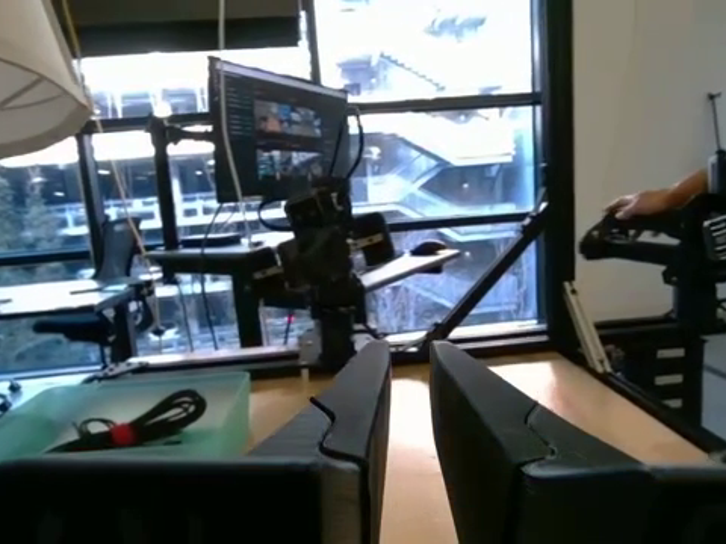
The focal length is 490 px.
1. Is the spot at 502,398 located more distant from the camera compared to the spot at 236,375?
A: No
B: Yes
A
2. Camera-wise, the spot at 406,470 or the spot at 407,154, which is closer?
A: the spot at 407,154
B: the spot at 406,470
B
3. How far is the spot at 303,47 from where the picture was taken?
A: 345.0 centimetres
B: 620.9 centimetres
A
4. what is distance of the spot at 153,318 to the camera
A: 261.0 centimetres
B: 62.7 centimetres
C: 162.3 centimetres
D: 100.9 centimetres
A
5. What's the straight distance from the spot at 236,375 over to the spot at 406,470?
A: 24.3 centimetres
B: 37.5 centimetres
A
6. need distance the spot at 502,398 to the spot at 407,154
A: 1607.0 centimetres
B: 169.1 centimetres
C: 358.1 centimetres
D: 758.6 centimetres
C
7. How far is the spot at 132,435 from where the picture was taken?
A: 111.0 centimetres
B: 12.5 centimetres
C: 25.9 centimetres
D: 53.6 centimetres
D
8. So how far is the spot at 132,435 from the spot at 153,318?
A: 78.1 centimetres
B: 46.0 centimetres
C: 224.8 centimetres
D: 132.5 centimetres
C
